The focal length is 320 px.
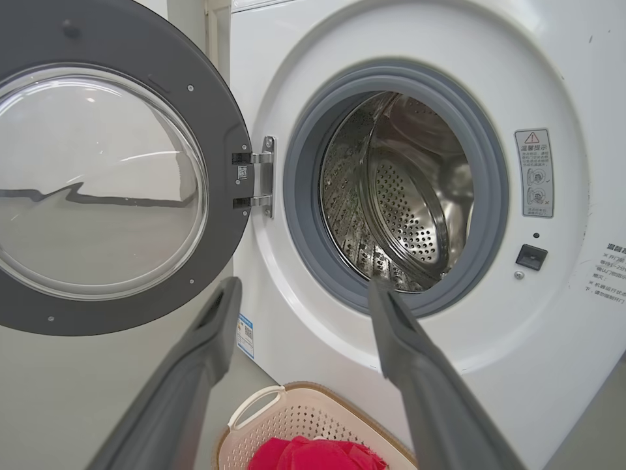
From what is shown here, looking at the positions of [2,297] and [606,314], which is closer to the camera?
[606,314]

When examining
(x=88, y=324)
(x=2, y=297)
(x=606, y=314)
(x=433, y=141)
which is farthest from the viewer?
(x=433, y=141)

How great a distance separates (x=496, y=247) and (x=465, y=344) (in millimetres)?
133

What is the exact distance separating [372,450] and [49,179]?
0.621 metres

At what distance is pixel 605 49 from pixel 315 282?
0.455 m

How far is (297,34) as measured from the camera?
47.5 centimetres

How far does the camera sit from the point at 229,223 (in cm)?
56.7

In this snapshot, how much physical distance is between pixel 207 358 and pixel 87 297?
48.4 cm

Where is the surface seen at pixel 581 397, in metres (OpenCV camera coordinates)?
(0.271, 0.164, 0.316)

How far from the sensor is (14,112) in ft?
1.150

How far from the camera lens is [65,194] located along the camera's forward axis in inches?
15.48

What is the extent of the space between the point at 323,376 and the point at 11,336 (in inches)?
34.08

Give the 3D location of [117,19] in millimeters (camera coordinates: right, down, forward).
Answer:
(-241, -266, 392)

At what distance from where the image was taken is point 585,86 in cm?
27.7

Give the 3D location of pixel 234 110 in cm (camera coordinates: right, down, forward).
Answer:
(-12.6, -19.6, 51.5)

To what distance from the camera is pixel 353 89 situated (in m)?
0.445

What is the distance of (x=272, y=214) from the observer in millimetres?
618

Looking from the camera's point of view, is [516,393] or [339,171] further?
[339,171]

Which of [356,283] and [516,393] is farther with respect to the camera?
[356,283]

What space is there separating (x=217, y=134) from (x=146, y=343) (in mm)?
639

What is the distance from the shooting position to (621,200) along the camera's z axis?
0.899 feet

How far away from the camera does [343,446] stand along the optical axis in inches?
20.29

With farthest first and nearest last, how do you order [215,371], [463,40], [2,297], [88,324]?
[88,324] > [2,297] > [463,40] > [215,371]
